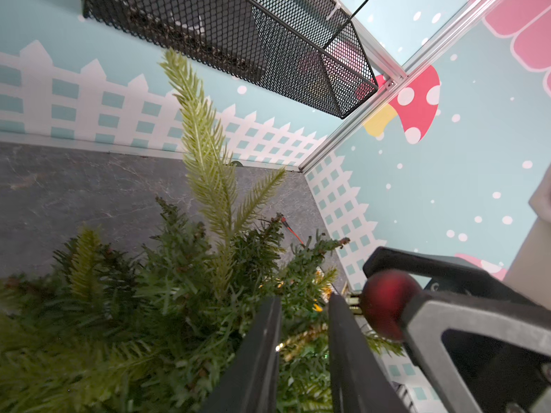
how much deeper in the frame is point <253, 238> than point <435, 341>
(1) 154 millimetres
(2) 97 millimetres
(2) 97 millimetres
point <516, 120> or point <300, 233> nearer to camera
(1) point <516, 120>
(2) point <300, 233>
(1) point <516, 120>
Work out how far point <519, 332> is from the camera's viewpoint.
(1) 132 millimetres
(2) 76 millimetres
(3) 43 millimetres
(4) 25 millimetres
(2) 76 millimetres
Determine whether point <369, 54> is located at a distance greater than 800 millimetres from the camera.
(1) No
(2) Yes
(1) No
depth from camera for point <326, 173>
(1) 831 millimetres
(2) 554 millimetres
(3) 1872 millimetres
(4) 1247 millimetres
(1) 831 millimetres
